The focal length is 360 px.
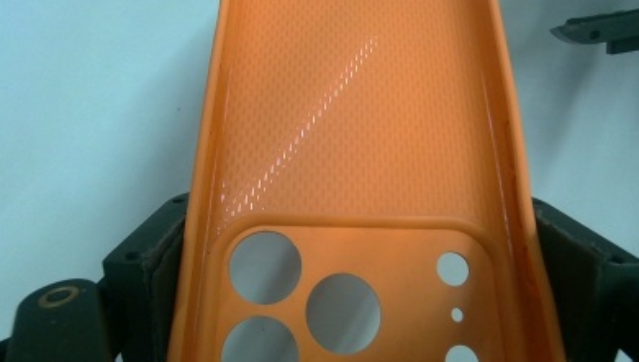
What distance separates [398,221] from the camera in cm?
8.1

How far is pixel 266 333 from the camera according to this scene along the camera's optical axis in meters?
0.14

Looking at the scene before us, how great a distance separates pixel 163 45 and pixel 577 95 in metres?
0.22

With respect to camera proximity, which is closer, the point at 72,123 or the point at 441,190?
the point at 441,190

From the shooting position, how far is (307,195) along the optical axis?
0.271 feet

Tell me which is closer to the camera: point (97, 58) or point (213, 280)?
point (213, 280)

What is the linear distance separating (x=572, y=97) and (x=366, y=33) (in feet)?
0.50

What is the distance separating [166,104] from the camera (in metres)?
0.17

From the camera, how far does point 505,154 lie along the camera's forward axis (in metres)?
0.09

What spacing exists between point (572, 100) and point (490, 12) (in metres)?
0.13

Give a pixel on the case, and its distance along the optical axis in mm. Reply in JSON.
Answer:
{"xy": [358, 194], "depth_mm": 84}

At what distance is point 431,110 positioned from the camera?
0.305ft

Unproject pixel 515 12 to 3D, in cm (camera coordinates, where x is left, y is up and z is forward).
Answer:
(-11.3, 9.7, 20.5)

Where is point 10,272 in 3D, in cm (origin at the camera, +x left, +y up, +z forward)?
(12.1, -3.6, 13.8)

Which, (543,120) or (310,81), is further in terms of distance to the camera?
(543,120)

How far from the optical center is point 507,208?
0.08 meters

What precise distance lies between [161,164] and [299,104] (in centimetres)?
9.3

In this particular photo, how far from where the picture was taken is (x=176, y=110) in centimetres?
16.6
